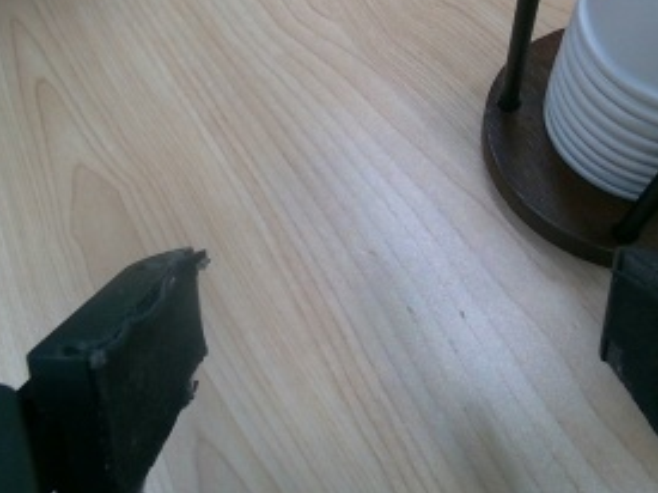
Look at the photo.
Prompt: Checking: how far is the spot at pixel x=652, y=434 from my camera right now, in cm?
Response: approximately 14.9 centimetres

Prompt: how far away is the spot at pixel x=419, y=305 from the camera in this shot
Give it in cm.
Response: approximately 17.8 centimetres

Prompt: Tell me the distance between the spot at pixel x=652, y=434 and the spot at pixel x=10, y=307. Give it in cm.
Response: approximately 22.4 centimetres

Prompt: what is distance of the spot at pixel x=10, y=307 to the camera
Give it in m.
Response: approximately 0.200 metres

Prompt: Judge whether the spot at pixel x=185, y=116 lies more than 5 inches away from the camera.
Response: yes

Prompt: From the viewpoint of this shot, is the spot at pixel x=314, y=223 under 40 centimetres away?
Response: yes

